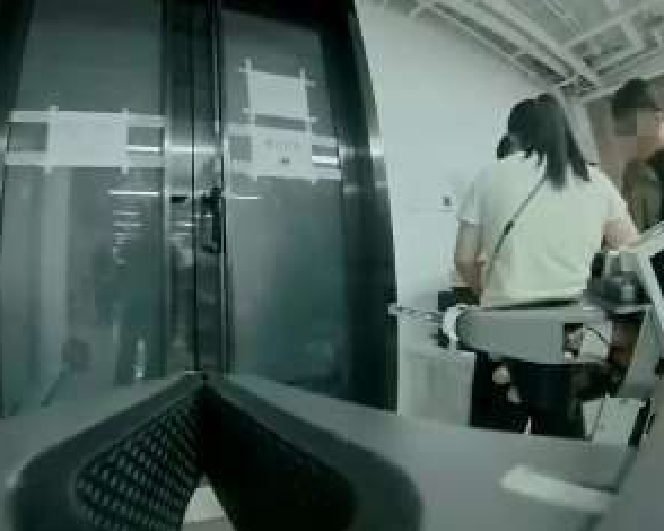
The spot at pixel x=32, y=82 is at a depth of 0.84 m.
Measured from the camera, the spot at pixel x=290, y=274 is 1.47 m away.
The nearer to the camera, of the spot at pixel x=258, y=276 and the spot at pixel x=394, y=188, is the spot at pixel x=258, y=276.
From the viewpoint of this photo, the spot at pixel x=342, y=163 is 1.65 m away.
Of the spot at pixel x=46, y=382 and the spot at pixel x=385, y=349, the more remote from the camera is the spot at pixel x=385, y=349.
